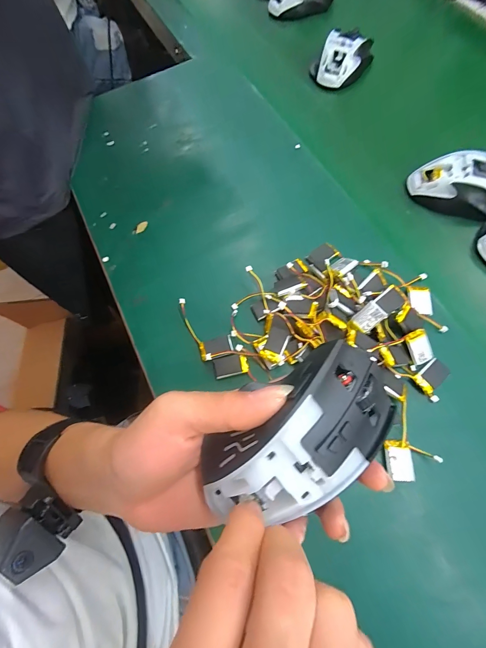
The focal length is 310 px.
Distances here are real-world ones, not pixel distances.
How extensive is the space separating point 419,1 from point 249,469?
846 millimetres

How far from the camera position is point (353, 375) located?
0.17 metres

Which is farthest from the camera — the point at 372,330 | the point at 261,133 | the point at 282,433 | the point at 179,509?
the point at 261,133

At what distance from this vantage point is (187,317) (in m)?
0.33

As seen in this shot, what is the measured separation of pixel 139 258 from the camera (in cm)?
37.3

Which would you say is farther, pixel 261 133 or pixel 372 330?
pixel 261 133

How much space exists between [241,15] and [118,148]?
416 millimetres

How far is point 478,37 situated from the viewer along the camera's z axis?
0.59 m

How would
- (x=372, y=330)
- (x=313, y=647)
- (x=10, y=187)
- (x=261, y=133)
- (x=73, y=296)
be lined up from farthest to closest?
1. (x=73, y=296)
2. (x=261, y=133)
3. (x=10, y=187)
4. (x=372, y=330)
5. (x=313, y=647)

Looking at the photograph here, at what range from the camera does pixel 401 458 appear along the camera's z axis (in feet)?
0.88

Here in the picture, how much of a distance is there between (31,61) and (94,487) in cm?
42.9

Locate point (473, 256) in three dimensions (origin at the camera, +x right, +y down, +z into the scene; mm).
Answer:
(261, -76, 356)

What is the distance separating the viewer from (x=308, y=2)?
534 mm

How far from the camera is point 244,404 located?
15.1cm

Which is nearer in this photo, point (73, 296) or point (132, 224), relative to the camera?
point (132, 224)

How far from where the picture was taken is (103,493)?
187 mm

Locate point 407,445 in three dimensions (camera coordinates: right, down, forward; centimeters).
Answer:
(14.1, 10.4, 26.9)

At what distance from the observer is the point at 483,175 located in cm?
35.2

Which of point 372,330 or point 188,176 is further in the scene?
point 188,176

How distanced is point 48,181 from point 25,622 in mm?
438

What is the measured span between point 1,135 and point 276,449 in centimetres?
43.0

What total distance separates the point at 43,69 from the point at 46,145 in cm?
7.9

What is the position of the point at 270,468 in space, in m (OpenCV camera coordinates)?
(0.013, 0.068, 0.148)
